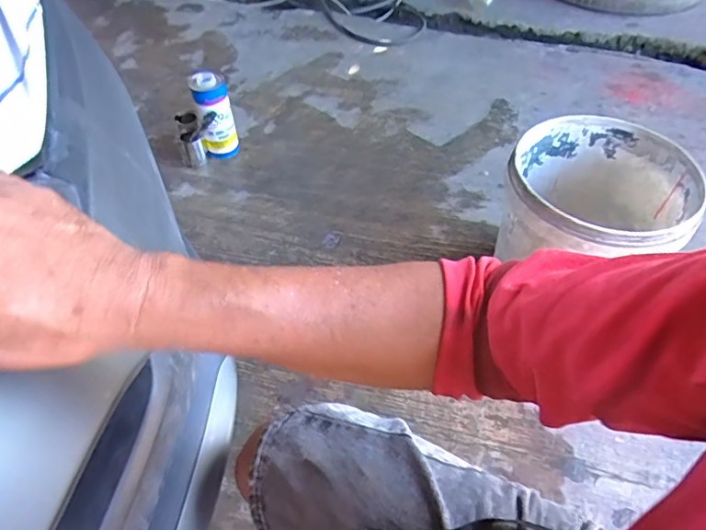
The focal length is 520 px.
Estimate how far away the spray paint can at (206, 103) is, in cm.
130.0
